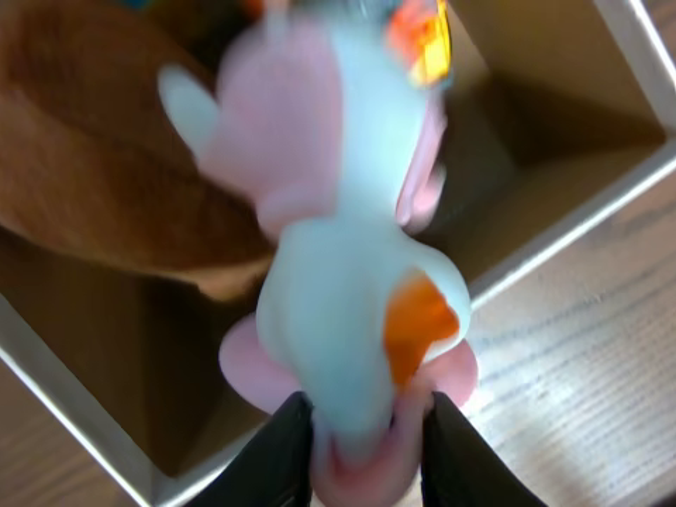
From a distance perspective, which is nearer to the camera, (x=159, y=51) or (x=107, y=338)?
(x=159, y=51)

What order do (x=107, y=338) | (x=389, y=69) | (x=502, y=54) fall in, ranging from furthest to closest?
1. (x=502, y=54)
2. (x=107, y=338)
3. (x=389, y=69)

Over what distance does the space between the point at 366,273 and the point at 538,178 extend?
0.431ft

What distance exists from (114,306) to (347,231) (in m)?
0.127

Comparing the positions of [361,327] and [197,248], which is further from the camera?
[197,248]

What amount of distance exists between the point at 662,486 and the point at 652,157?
0.218 meters

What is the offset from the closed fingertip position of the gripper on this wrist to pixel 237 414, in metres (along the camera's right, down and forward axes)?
(-0.041, 0.025, 0.074)

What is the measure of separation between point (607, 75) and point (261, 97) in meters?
0.102

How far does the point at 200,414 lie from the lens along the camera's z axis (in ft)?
0.591

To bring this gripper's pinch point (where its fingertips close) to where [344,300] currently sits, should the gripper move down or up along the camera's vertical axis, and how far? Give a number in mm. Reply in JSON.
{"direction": "up", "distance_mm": 25}

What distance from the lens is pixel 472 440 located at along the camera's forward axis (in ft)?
0.226

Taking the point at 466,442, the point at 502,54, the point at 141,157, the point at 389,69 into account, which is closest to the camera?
the point at 466,442

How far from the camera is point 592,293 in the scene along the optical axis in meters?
0.224

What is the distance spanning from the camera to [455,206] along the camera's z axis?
0.704 feet

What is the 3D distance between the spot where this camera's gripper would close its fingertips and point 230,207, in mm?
66

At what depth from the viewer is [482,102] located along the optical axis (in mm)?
206

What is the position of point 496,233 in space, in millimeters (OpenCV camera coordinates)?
(56, -7, 159)

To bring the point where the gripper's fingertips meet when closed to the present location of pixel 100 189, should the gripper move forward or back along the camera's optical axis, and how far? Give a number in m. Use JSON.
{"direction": "forward", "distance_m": 0.026}

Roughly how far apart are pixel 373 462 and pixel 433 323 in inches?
1.05

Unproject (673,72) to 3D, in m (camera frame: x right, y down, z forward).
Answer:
(0.086, -0.047, 0.112)

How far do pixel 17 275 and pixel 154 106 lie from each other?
7.0 cm

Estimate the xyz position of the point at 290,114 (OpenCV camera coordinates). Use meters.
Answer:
(-0.010, -0.029, 0.096)

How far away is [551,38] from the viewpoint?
0.477 ft

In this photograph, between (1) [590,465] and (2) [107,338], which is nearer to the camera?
(2) [107,338]

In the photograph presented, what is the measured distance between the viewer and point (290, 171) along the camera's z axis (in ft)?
0.316

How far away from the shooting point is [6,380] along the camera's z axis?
0.780ft

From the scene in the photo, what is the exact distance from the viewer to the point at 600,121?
0.485 ft
